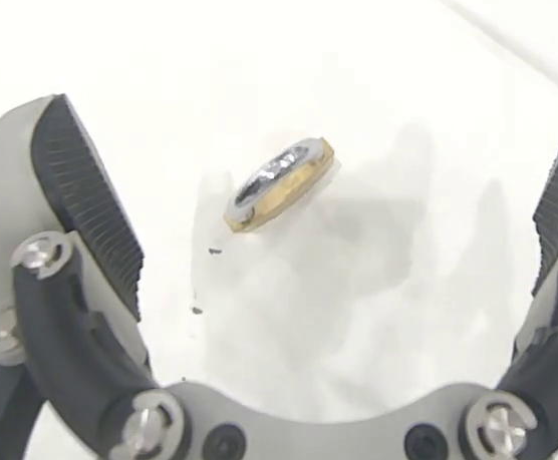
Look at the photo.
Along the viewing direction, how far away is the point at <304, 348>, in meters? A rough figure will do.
Roughly 0.20 meters.
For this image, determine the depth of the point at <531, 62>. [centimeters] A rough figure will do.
I'd say 19 centimeters.
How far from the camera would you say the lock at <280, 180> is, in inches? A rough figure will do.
I'd say 8 inches.
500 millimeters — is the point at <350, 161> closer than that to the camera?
Yes.
